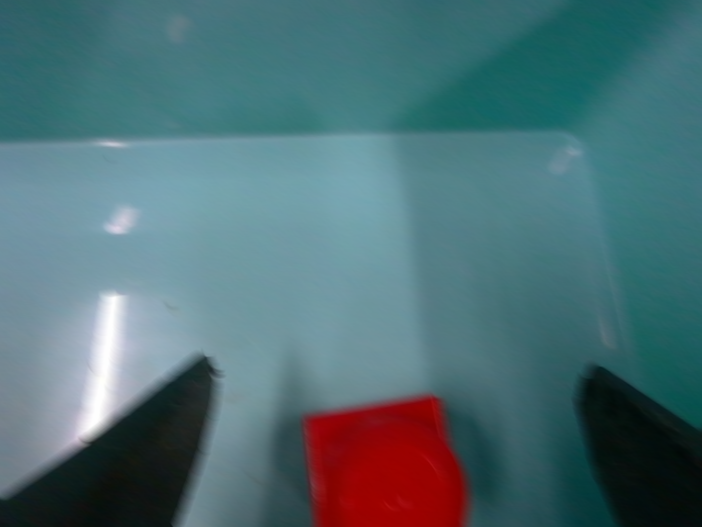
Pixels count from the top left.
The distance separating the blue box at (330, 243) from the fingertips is 6 cm.
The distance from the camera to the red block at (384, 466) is 10 cm.
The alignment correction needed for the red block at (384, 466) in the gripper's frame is 0 cm left and 2 cm down.
